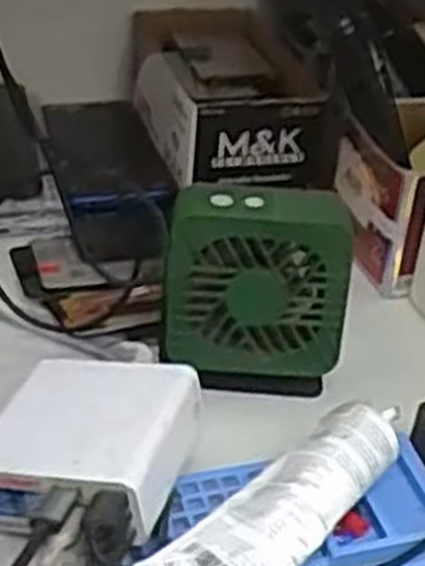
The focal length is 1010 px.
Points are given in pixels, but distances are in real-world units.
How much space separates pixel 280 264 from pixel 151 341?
0.10 metres

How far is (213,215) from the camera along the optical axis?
1.662 feet

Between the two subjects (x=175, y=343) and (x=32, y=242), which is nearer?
(x=175, y=343)

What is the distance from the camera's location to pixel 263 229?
506mm

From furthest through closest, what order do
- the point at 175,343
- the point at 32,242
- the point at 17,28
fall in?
1. the point at 17,28
2. the point at 32,242
3. the point at 175,343

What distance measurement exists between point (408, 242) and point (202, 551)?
0.28 meters

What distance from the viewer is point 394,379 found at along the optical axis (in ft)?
1.98

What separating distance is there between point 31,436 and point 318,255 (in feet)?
0.55

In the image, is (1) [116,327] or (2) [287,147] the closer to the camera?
(1) [116,327]

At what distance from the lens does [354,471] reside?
0.45m

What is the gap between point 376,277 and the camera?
649mm

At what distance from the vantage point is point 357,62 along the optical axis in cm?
67.7

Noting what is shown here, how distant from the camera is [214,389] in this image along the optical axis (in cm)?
56.2

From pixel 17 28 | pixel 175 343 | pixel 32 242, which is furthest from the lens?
pixel 17 28

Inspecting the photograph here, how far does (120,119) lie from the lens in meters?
0.79

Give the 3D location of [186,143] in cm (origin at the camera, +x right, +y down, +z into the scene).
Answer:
(-1.7, -9.4, 68.1)

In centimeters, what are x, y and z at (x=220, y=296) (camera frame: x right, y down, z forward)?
(0.4, 0.7, 52.5)

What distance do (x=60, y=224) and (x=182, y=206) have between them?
0.18 meters

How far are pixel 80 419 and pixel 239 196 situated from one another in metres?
0.14

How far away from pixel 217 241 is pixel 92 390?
9.8 centimetres

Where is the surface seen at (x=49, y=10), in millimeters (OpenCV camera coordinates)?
(-135, -226, 845)

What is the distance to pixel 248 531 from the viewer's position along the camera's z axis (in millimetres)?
427
